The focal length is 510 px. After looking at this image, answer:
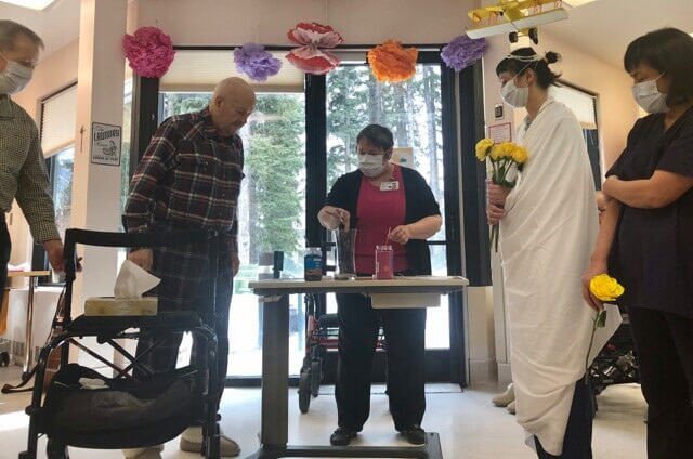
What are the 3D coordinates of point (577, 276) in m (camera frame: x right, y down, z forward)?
(0.61, 0.12, 1.35)

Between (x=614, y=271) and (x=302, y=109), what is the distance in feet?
8.97

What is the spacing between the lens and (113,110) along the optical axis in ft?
11.2

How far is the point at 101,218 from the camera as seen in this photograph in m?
3.32

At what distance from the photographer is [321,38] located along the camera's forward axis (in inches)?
132

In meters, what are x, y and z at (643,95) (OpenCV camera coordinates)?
(0.76, -0.34, 1.30)

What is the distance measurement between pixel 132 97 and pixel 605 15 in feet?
11.6

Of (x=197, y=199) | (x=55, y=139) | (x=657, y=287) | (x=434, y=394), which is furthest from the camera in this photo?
(x=55, y=139)

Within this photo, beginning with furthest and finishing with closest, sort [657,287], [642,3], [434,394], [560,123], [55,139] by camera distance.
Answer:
[55,139] → [642,3] → [434,394] → [560,123] → [657,287]

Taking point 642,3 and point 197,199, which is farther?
point 642,3

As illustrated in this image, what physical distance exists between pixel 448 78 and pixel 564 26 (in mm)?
1132

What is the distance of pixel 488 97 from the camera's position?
3.47 m

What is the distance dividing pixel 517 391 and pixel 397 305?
0.42 meters

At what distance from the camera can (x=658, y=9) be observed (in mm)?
3834

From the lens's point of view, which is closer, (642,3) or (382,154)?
(382,154)

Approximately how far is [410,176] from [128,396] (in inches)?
55.7

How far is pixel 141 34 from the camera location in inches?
133

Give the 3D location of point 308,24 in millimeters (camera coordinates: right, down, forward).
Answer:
(-252, -1343, 3348)

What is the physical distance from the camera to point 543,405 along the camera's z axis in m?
1.32

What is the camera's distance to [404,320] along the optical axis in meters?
2.10

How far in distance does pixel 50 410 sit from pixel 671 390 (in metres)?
1.54

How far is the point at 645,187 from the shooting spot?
120 cm

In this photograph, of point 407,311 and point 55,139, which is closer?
point 407,311
